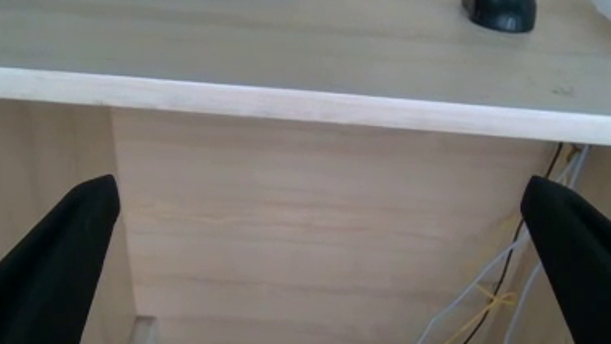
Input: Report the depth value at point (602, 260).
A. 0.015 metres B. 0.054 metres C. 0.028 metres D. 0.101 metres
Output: D. 0.101 metres
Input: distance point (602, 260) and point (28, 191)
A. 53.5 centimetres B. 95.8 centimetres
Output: A. 53.5 centimetres
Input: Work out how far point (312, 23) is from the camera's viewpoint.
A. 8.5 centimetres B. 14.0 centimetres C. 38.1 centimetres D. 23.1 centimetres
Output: C. 38.1 centimetres
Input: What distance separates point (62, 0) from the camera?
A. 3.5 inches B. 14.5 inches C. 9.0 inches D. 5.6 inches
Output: B. 14.5 inches
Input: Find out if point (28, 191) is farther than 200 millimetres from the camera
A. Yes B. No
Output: A. Yes
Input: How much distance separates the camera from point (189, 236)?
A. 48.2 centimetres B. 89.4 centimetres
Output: B. 89.4 centimetres
